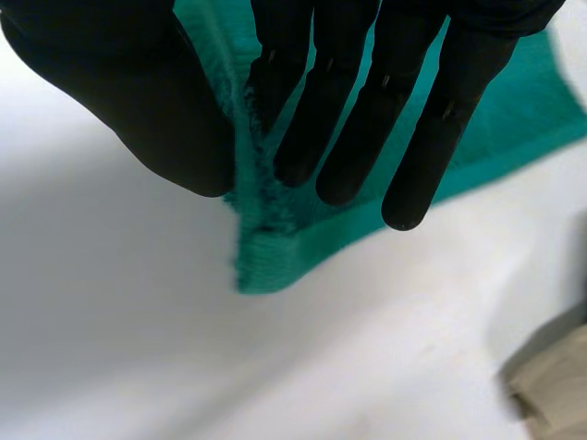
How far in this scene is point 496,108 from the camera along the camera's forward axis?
278 mm

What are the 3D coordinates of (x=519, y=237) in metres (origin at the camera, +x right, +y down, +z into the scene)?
(0.157, 0.012, 0.252)

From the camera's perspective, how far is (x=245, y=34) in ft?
0.645

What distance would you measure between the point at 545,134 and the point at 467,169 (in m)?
0.103

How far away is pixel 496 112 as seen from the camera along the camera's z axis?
27.6 cm

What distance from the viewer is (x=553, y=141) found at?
0.292 metres

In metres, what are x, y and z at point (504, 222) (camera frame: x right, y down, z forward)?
(0.144, 0.002, 0.248)

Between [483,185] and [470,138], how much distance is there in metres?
0.036

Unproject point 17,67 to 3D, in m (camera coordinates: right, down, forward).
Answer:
(-0.121, -0.067, 0.157)

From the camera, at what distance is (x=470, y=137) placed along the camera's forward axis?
25.8cm

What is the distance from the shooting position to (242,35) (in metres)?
0.196

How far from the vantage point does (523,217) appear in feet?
0.845

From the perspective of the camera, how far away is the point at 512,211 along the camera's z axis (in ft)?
0.833

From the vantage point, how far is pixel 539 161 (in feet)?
0.914
